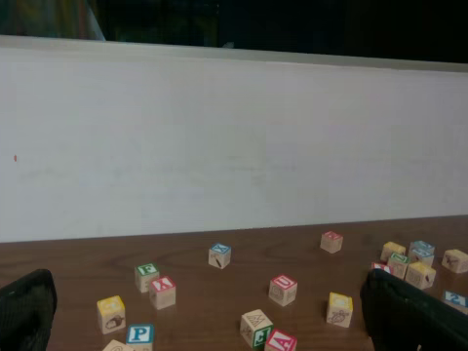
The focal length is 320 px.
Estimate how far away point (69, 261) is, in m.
0.558
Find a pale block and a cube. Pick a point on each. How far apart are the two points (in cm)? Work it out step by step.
Pale block: pixel (455, 261), depth ≈ 57.5 cm
Cube: pixel (111, 308), depth ≈ 41.0 cm
Offset across the image ≈ 58.1 cm
Depth offset = 57.5 - 41.0 = 16.5 cm
Straight-line distance = sqrt(offset across the image^2 + depth offset^2) = sqrt(58.1^2 + 16.5^2) = 60.4 cm
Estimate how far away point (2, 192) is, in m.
0.585
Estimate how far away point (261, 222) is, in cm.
71.8
